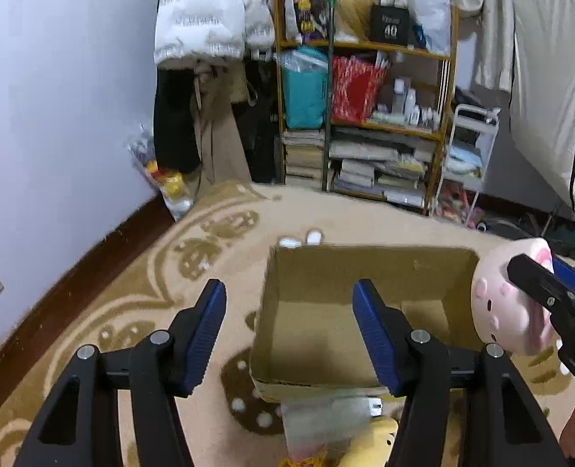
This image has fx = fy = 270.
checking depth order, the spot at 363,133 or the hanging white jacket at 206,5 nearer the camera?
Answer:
The hanging white jacket at 206,5, it seems.
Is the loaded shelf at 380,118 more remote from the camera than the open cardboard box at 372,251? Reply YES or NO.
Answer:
YES
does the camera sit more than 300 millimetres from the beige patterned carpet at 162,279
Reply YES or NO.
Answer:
YES
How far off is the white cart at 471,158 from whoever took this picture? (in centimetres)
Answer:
About 88.3 centimetres.
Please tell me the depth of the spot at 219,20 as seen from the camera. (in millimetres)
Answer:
Roughly 598 millimetres from the viewpoint.
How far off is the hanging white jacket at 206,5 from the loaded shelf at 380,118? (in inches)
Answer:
Somewhere around 30.6 inches.
